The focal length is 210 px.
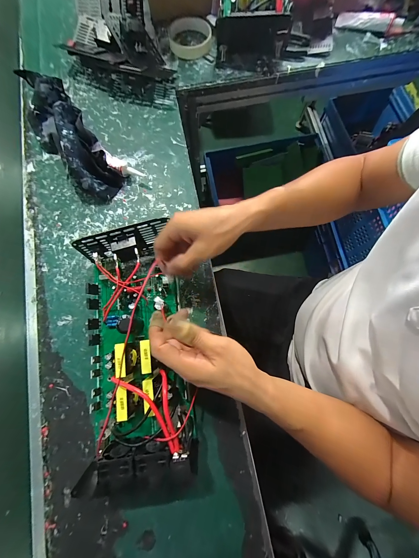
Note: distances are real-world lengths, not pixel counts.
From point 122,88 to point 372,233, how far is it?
2.471 ft

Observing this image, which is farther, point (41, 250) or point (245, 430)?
point (41, 250)

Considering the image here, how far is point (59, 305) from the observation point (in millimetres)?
322

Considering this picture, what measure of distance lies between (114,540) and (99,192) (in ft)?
1.568

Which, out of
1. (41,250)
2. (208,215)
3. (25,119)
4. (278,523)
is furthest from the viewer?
(278,523)

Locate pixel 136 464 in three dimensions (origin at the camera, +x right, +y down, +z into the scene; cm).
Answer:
(-8.2, 20.7, 23.7)

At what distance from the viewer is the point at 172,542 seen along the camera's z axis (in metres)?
0.264

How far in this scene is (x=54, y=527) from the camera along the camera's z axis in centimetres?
26.6

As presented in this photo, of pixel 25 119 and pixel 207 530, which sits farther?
pixel 25 119

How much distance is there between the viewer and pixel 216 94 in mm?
436

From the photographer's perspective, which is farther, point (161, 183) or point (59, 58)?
point (59, 58)

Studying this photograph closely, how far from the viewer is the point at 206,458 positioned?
28.1 cm

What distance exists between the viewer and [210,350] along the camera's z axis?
220 millimetres

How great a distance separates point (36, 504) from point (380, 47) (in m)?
0.968

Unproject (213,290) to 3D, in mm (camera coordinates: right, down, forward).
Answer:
(7, 18, 335)

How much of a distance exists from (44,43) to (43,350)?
597 millimetres

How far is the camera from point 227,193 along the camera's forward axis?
988mm

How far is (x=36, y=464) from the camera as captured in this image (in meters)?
0.281

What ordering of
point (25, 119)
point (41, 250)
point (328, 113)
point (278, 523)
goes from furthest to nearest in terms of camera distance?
1. point (328, 113)
2. point (278, 523)
3. point (25, 119)
4. point (41, 250)

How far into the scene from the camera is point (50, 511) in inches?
10.58

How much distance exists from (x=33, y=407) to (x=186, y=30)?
72.8 cm

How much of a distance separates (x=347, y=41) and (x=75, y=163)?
23.22 inches

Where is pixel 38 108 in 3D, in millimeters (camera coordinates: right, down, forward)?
(-301, -300, 373)
